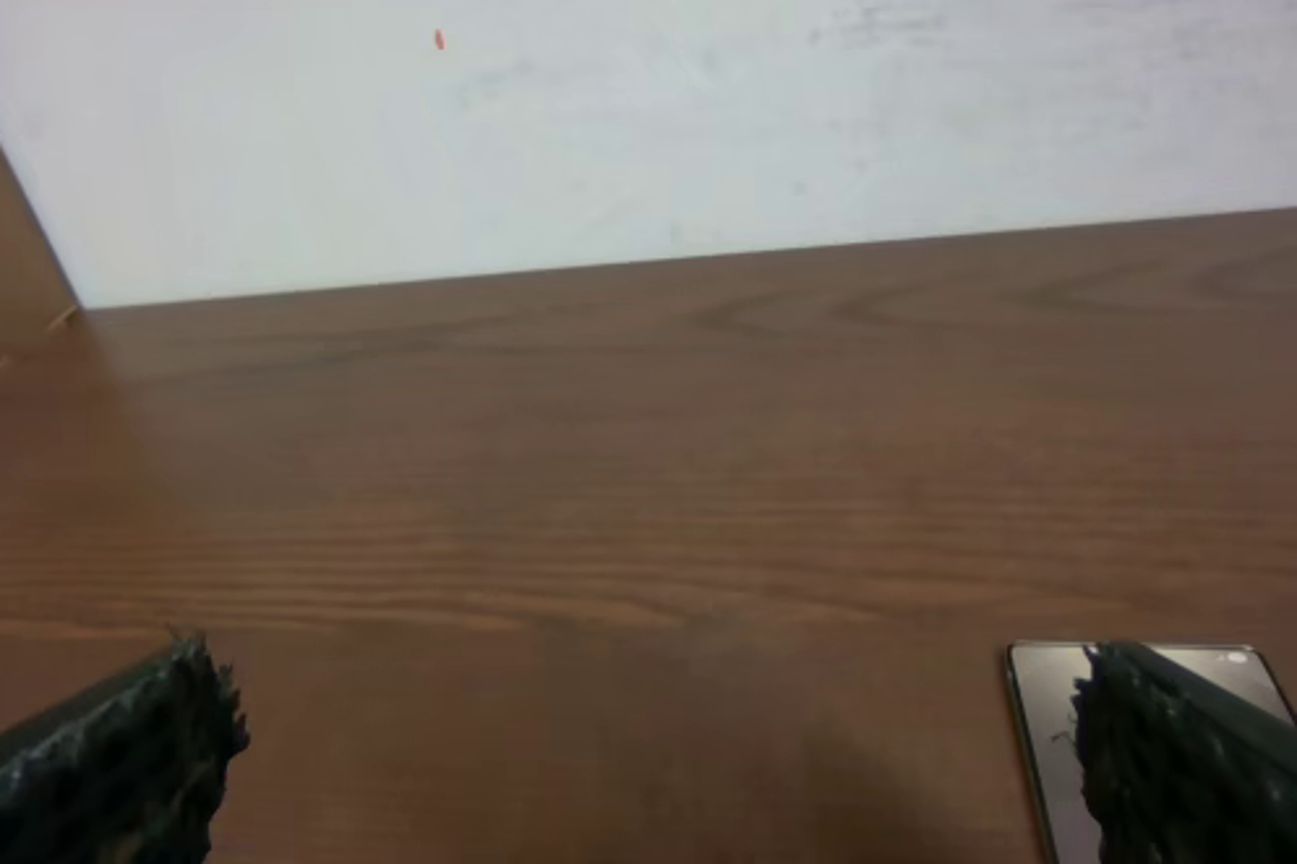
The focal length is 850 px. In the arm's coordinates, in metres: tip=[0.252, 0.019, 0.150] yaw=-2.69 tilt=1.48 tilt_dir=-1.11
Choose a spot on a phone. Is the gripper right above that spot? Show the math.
Phone: pixel (1042, 664)
Spot straight below the gripper: below the image
Offset right in the image: about 0.117 m
Offset up in the image: about 0.128 m
Image right, in the arm's axes = (cos(yaw), sin(yaw)) = (cos(-2.69), sin(-2.69)) = (-0.900, -0.436)
Image up, in the arm's axes = (-sin(yaw), cos(yaw)) = (0.436, -0.900)
Move = offset right * image right + offset up * image up = 0.117 * (-0.900, -0.436) + 0.128 * (0.436, -0.900) = (-0.049, -0.166) m
Goal = tip + move = (0.252, 0.019) + (-0.049, -0.166) = (0.203, -0.147) m
Length of the move = sqrt((-0.049)^2 + (-0.166)^2) = 0.173 m
Lined up (within 0.02 m)? 0.173 >= 0.02, so no
